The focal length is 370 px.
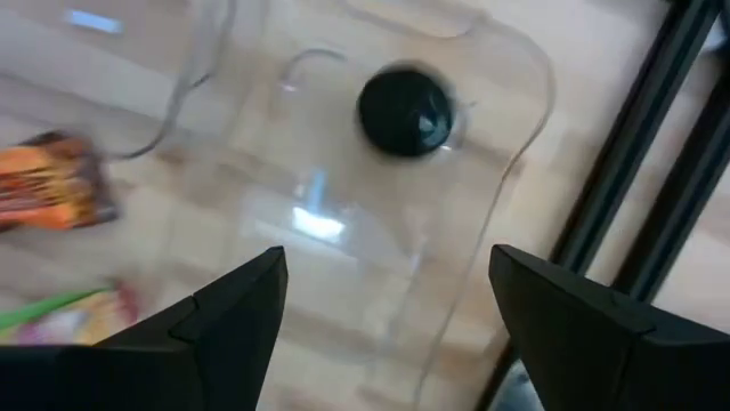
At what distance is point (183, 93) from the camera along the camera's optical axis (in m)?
0.28

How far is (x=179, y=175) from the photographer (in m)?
0.29

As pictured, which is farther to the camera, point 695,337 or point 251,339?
point 251,339

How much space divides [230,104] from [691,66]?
0.34 meters

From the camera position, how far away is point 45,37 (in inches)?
11.06

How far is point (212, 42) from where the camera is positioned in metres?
0.28

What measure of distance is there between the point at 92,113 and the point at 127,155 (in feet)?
0.14

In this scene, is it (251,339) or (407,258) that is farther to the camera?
(407,258)

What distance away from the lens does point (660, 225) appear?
267mm

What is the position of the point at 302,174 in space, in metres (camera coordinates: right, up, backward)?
(-0.046, 0.024, -0.286)

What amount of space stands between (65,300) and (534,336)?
334 millimetres

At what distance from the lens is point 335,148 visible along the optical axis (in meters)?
0.28

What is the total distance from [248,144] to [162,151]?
0.07 meters

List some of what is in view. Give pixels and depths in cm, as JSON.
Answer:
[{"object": "black cap", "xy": [406, 111], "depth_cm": 16.8}]

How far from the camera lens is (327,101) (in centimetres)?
27.9

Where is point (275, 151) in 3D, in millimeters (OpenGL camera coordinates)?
(-67, 41, -285)

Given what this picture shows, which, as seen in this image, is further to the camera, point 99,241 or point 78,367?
point 99,241

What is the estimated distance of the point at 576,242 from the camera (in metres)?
0.27
